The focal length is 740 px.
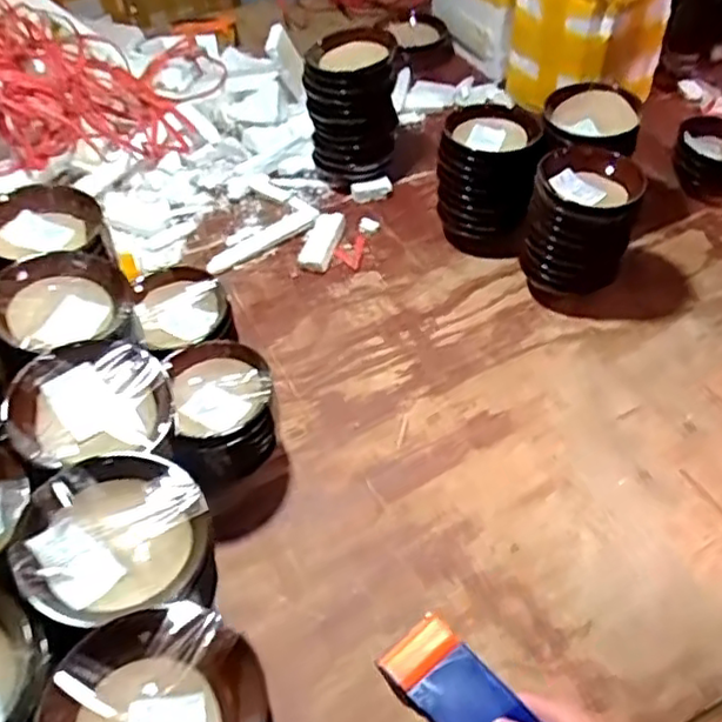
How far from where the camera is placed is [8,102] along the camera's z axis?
1.185 m

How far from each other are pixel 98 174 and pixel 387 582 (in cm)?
87.4

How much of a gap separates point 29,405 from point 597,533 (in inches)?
24.10

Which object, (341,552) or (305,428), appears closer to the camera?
(341,552)

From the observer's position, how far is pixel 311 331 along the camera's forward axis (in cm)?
104.5

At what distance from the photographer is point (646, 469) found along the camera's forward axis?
882mm

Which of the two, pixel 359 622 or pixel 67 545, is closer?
pixel 67 545

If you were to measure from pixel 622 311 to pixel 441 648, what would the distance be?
68.1 centimetres

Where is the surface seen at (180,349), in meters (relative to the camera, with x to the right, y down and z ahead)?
(-0.210, -0.013, 0.859)

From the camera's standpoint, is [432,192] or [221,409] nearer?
[221,409]

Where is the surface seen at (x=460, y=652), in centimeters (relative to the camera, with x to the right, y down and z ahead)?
(7.5, 22.1, 56.0)

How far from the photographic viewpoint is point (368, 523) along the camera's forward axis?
84.3cm

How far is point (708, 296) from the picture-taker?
1095 millimetres

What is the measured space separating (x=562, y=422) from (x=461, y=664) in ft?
1.486

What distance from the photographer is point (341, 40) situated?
1227 millimetres

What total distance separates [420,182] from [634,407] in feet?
1.891

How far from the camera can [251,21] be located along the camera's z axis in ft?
5.921

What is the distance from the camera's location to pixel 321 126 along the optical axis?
4.106 feet

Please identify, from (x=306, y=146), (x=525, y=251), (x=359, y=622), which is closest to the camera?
(x=359, y=622)

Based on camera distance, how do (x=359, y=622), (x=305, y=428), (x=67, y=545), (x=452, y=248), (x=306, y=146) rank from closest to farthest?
(x=67, y=545) < (x=359, y=622) < (x=305, y=428) < (x=452, y=248) < (x=306, y=146)

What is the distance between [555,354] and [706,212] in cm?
46.5

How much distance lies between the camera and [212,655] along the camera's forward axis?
0.504 metres

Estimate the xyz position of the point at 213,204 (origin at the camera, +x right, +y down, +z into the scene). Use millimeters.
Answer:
(-260, -277, 1300)
